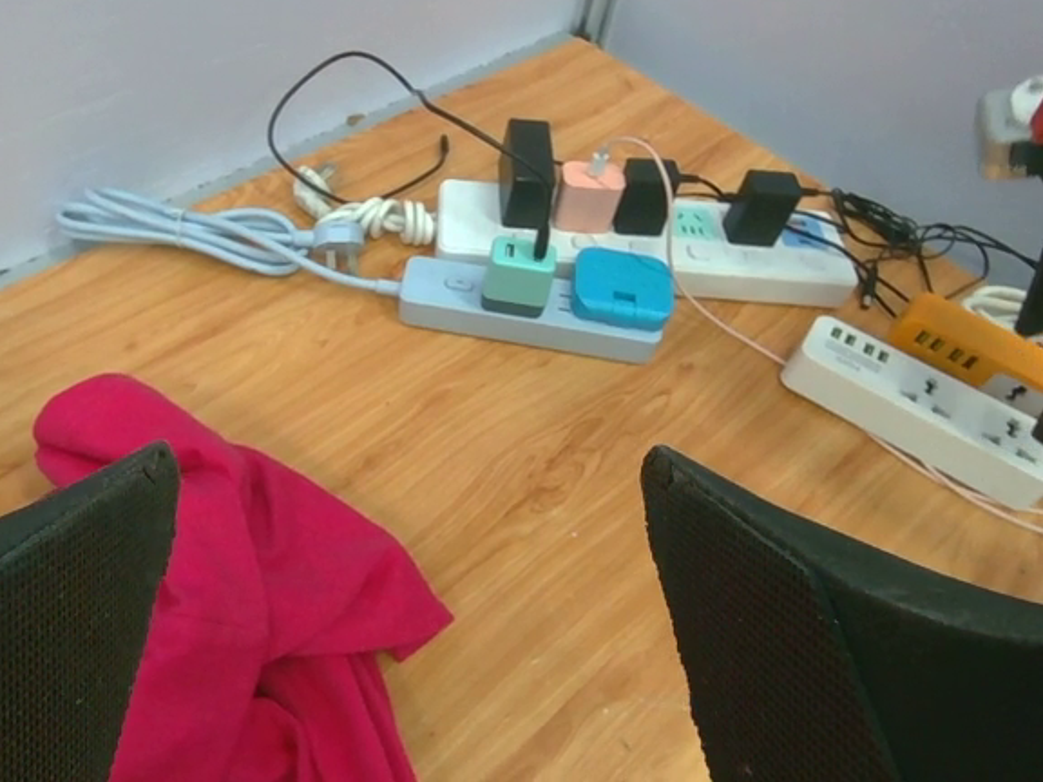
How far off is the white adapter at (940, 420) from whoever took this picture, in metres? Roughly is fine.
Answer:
0.47
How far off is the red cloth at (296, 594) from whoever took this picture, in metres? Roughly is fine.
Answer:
0.34
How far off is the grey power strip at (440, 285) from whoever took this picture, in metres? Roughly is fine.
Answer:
0.52
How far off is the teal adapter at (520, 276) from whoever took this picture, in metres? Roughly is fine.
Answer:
0.48
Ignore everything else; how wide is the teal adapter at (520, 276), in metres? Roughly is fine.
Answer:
0.04
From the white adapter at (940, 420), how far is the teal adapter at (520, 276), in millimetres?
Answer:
268
